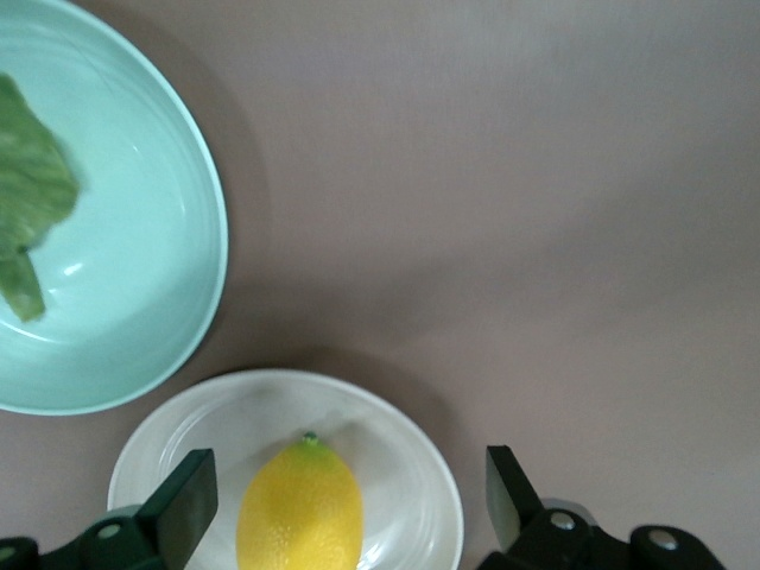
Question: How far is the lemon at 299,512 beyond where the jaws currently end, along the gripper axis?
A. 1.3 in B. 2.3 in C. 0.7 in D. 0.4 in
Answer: B

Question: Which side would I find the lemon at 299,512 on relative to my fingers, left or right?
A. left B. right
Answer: A

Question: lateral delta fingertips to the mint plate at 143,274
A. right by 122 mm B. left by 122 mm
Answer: B

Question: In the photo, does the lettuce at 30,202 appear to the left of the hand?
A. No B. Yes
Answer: B

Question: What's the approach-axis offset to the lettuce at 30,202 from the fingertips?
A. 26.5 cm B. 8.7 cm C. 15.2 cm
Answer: B

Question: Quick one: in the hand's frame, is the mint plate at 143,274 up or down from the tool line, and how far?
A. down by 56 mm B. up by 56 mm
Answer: B

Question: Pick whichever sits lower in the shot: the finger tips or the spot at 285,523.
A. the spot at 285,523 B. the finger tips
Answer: A

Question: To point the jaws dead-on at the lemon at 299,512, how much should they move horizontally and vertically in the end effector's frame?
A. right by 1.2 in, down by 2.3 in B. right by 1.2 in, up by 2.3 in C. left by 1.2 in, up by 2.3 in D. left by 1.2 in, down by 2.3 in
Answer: D

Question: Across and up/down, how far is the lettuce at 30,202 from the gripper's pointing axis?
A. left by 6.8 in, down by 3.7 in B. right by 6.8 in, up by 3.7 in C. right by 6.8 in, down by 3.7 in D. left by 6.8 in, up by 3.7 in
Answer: D

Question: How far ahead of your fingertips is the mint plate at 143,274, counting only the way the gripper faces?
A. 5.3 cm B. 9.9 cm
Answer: B

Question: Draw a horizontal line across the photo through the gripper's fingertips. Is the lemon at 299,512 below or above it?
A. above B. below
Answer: B

